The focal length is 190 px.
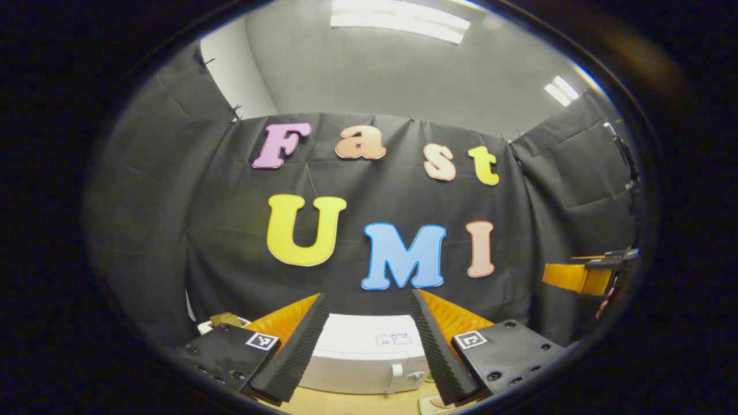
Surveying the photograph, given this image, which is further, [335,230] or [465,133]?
[465,133]

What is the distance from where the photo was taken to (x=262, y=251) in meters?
0.66

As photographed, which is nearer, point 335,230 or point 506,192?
point 335,230

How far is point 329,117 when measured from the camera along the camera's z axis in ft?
3.22

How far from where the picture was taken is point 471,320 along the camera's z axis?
0.08m

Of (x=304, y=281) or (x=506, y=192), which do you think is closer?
(x=304, y=281)

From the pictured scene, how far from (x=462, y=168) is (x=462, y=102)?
5.256 ft

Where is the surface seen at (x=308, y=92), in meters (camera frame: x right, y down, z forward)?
(-0.763, -1.724, 1.797)

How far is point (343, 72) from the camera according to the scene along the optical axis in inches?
59.80

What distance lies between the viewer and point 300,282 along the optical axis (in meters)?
0.65

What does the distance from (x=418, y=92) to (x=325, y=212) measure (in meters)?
2.03

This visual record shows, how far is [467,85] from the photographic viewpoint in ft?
4.63

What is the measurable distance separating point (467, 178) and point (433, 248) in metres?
0.50

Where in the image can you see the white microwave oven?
[361, 354]

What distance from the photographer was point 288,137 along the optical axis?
90.0 centimetres

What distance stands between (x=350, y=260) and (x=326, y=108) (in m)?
2.31

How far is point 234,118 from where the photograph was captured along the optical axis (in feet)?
3.11

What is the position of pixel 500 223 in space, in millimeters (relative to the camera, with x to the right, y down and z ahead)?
(723, 77, 820)
